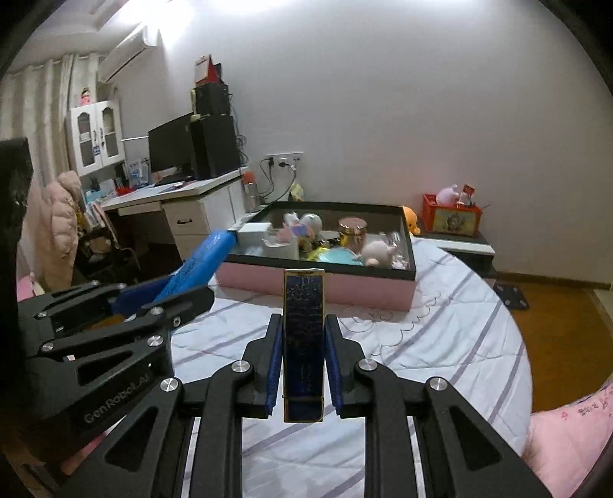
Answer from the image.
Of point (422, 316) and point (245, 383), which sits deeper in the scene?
point (422, 316)
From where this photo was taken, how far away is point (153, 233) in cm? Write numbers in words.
two hundred twelve centimetres
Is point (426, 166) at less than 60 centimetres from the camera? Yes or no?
no
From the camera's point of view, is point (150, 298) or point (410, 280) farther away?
point (410, 280)
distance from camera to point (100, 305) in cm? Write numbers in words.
ten centimetres
